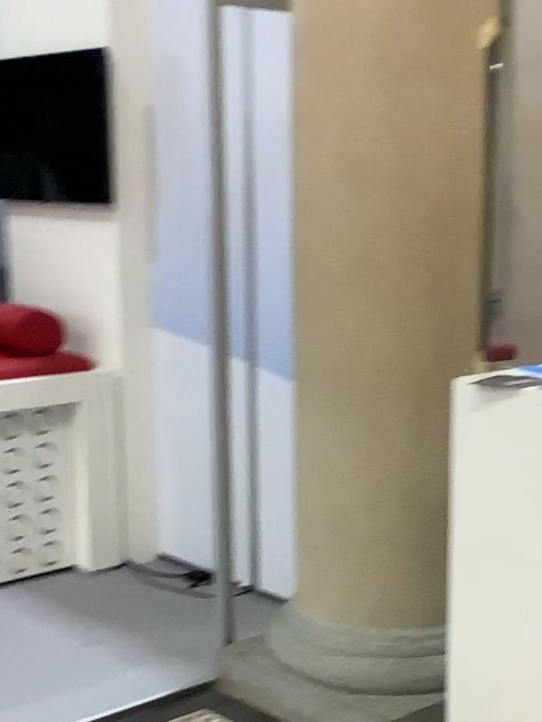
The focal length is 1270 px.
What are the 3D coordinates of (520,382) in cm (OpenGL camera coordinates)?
(58, -5, -294)

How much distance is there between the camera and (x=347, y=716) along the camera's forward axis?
10.7 feet

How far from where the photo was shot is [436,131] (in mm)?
3194

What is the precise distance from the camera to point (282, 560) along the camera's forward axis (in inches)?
168

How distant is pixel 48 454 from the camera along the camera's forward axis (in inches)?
185

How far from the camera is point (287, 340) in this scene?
3857 millimetres

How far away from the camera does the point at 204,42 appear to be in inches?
174

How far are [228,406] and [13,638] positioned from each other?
1081mm

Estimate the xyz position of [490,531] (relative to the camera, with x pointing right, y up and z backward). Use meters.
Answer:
(0.52, -0.41, -2.99)

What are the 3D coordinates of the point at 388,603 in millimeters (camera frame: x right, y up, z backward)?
(318, -653, -3368)

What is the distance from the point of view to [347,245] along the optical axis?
3.23 meters

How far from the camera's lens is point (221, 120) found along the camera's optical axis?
14.3 ft

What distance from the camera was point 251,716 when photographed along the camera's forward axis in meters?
3.48
